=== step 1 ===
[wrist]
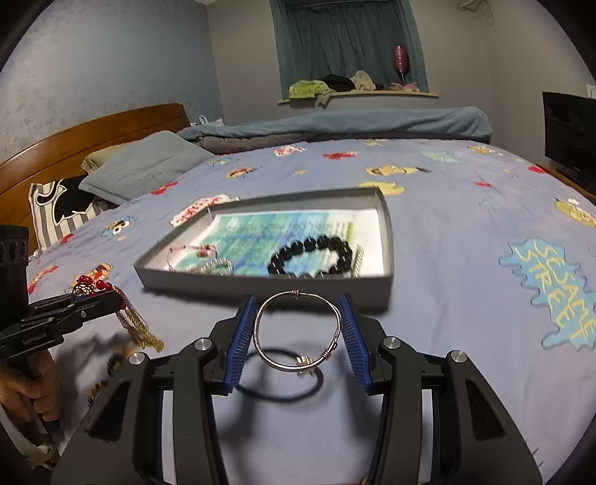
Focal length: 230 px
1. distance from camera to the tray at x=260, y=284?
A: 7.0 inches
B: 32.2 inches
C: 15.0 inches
A
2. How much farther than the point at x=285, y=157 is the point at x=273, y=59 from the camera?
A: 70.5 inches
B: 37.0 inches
B
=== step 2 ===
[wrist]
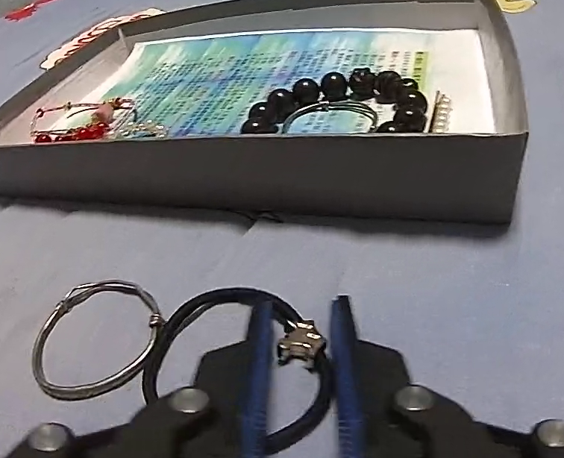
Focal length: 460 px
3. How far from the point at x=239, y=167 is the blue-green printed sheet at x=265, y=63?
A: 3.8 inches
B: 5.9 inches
B
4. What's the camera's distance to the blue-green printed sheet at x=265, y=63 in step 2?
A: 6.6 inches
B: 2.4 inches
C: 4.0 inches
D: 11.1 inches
D
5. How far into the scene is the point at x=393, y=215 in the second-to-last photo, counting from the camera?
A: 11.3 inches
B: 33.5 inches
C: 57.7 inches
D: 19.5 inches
A
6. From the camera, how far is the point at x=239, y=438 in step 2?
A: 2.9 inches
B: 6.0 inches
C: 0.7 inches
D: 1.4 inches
A
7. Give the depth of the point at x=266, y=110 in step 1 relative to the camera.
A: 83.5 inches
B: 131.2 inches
A
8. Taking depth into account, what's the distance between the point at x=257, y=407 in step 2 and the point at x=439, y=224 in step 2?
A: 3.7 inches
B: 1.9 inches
A
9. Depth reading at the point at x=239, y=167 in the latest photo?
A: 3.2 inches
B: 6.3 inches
B
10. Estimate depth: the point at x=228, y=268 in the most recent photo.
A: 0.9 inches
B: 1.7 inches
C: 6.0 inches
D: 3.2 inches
C
